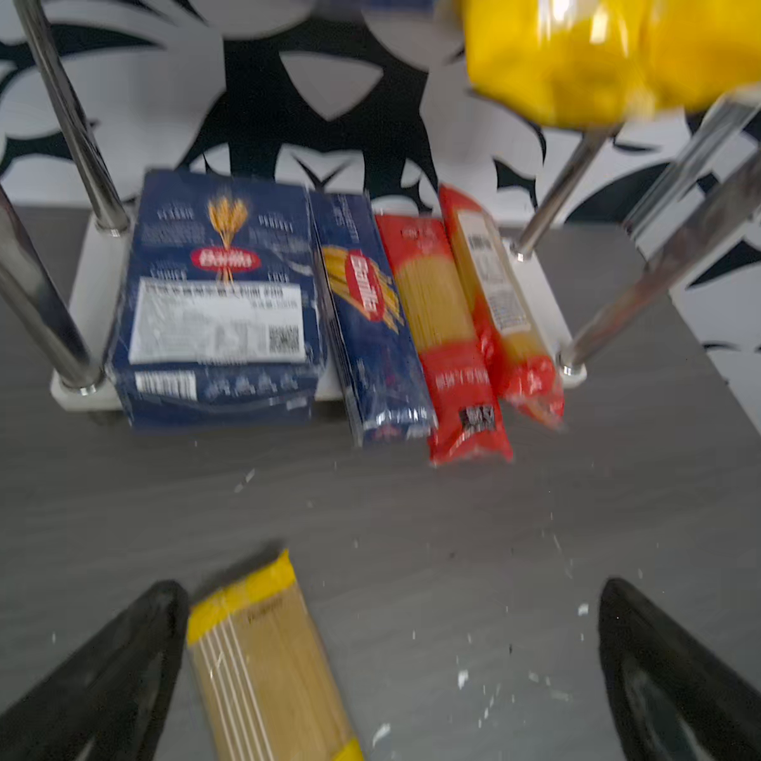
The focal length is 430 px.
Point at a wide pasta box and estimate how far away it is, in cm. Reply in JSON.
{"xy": [216, 357], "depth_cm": 29.6}
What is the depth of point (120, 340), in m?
0.284
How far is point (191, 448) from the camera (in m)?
0.390
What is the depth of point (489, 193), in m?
0.674
